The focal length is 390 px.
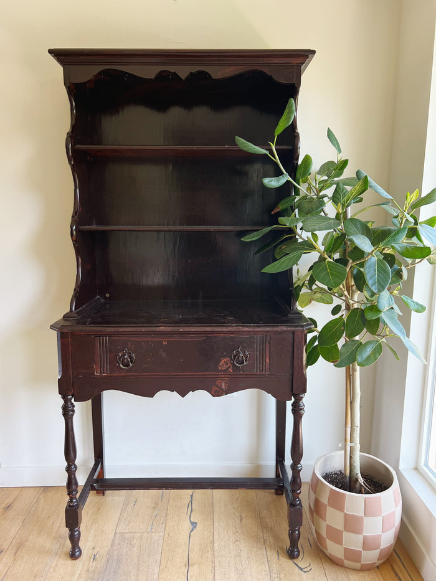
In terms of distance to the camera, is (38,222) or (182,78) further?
(38,222)

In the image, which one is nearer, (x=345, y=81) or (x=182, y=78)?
(x=182, y=78)

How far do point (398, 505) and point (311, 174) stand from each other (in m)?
1.49

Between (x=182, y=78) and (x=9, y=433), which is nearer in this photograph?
(x=182, y=78)

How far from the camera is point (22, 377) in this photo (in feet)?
6.50

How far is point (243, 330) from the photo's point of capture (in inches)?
59.2

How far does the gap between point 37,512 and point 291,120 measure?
82.1 inches

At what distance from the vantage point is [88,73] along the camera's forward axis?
5.09 feet

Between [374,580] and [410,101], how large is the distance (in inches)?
78.5

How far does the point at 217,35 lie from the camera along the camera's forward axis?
1792mm

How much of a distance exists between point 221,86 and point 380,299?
124 centimetres

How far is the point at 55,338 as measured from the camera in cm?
198

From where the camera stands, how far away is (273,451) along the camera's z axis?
208cm

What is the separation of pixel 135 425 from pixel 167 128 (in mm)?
1509

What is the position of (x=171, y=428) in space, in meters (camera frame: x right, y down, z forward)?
(-0.25, 0.73, 2.05)

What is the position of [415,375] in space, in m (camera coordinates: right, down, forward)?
(0.88, 0.38, 1.72)

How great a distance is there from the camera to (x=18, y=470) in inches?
80.2

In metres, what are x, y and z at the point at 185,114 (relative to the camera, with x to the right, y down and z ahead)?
(-0.15, -0.84, 1.85)

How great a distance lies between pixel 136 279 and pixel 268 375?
2.69ft

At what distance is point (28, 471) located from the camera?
2.04 meters

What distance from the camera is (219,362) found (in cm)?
154
